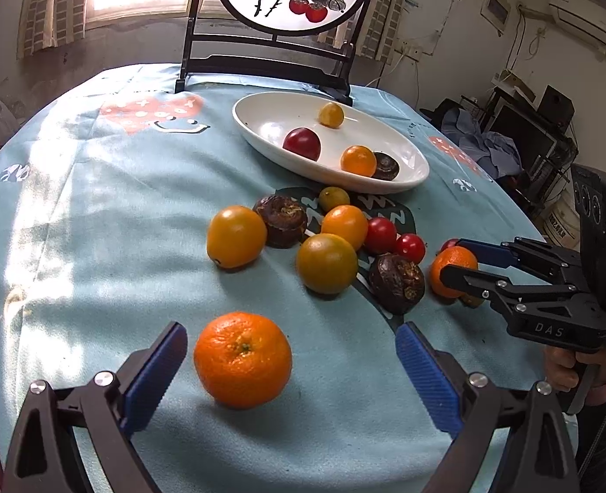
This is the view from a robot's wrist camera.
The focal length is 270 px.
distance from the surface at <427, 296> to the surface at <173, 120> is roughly 34.6 centimeters
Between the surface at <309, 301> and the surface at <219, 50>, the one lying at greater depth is the surface at <219, 50>.
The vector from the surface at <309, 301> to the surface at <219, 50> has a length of 114.0 centimeters.
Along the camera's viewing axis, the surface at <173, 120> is 28.7 centimeters out.
